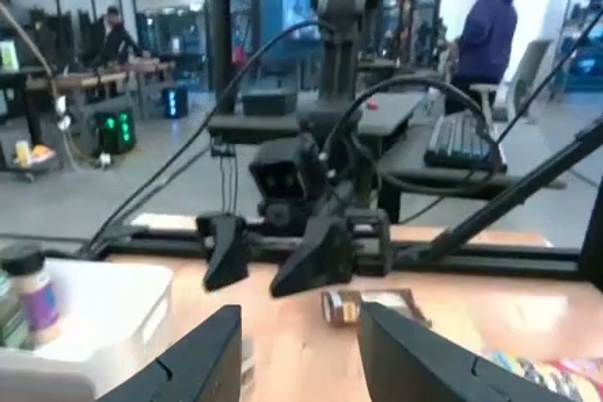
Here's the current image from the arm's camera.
Q1. Exchanging the packet at 341,302 with the small jar at 22,257, does the small jar at 22,257 travel toward the image's left or right side?
A1. right

Q2. Were this image turned on its side clockwise, would the small jar at 22,257 be shown above or below the packet at 341,302?
A2. above

